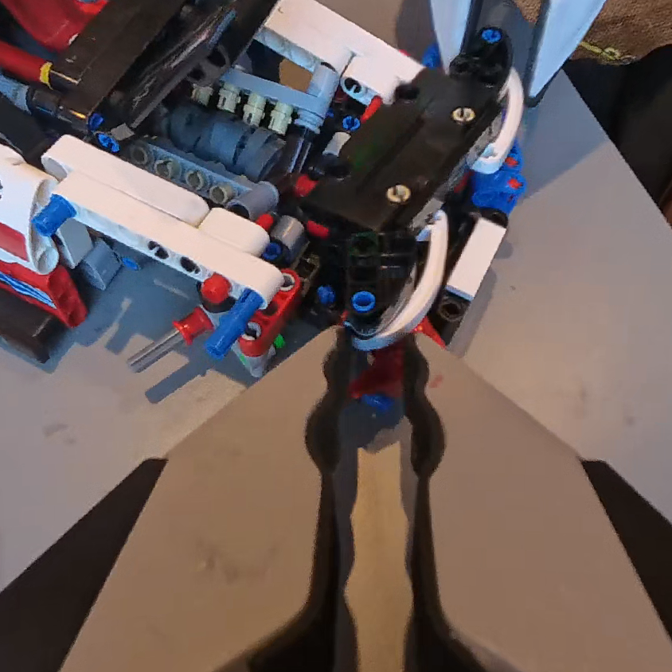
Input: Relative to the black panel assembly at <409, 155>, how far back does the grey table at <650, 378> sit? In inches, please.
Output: 1.0
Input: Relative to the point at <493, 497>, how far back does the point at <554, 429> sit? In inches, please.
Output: 3.7
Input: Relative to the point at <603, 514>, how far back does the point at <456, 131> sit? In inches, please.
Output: 3.3
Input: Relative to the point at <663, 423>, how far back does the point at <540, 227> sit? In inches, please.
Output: 1.2
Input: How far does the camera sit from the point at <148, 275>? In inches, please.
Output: 7.8
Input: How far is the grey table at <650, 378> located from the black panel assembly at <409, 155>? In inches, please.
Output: 3.9
